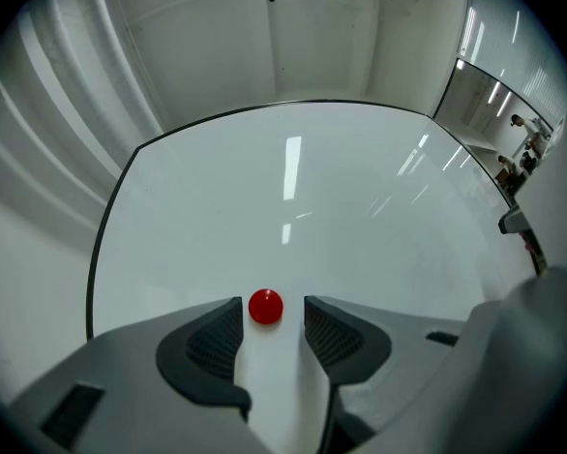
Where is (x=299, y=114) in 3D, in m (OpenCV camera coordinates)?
(0.042, -0.273, 0.306)

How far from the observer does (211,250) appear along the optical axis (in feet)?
0.498

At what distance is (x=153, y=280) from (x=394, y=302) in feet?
0.895

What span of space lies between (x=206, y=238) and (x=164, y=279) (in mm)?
71

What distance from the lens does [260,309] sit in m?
0.115

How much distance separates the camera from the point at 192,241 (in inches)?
6.16

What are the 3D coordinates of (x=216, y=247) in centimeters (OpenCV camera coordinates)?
(-7.5, 2.3, 15.3)

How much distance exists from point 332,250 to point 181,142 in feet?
1.248

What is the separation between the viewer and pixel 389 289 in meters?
0.131

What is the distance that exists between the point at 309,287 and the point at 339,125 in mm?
338

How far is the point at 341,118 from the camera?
0.991 ft

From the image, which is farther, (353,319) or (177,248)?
(177,248)

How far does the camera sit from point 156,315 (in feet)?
0.376

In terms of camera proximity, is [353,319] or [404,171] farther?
[404,171]

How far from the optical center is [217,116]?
31.9 centimetres

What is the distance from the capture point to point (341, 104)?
1.182 feet

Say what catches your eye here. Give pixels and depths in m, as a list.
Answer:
- magnet (265, 308): 0.116 m

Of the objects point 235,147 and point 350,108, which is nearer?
point 235,147
